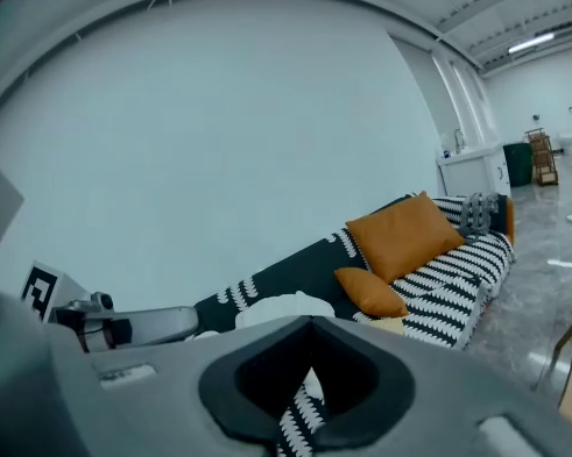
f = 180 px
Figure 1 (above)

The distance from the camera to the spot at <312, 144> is 886 mm.
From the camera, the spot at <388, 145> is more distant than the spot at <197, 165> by 267 mm.
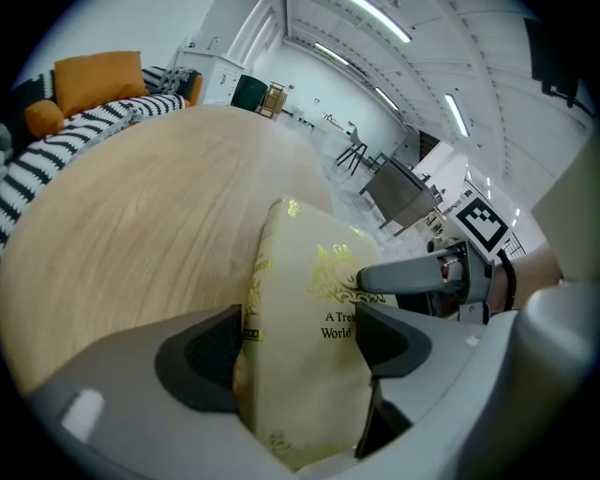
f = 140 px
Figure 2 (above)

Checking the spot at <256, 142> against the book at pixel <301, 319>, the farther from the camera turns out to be the spot at <256, 142>.
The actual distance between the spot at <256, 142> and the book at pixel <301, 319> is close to 405 mm.
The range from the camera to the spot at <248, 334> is 91 mm.
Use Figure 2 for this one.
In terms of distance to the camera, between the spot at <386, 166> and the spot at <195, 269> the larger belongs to the spot at <386, 166>.
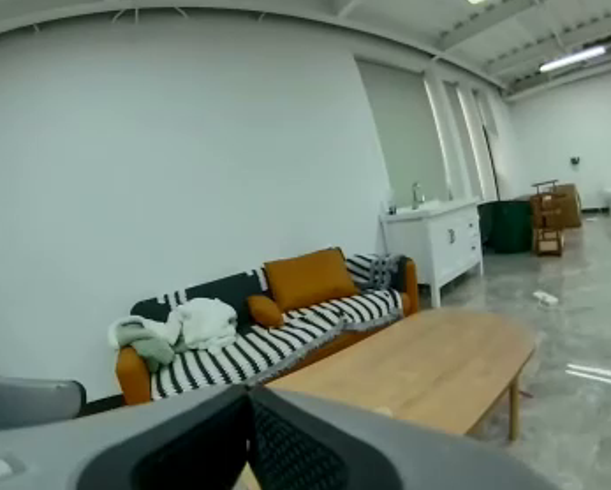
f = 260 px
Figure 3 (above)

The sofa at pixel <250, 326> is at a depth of 1419 mm.
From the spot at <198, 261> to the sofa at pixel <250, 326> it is 532 mm.
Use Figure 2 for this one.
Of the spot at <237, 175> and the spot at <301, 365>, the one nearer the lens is the spot at <301, 365>.
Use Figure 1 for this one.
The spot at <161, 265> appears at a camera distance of 728 mm.
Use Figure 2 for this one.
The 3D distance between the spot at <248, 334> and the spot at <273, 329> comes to 20 mm.
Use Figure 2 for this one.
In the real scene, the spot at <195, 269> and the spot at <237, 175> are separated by 166 mm, point to point.
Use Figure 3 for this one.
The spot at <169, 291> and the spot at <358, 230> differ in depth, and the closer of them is the spot at <169, 291>.
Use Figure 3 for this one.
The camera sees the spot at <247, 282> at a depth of 1663 mm.
